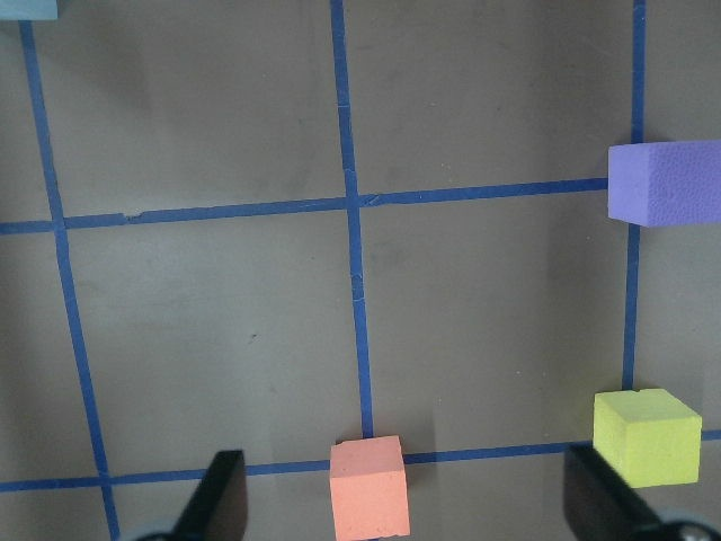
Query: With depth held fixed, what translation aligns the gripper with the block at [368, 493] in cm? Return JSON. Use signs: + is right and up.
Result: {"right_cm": -0.8, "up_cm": -15.0}
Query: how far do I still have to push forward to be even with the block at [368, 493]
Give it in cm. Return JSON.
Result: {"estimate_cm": 24.7}
